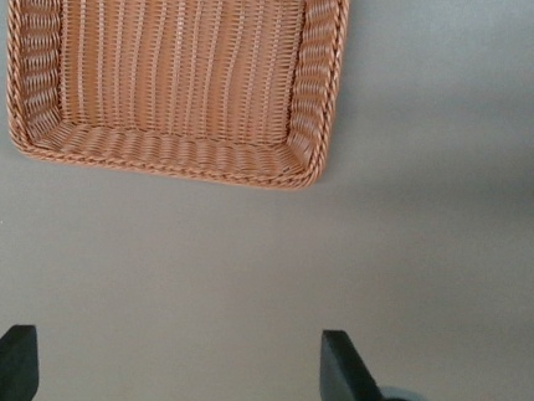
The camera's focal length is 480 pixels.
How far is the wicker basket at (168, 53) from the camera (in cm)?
49.7
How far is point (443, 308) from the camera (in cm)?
60.8
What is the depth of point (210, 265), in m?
0.610
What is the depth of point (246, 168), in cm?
54.1
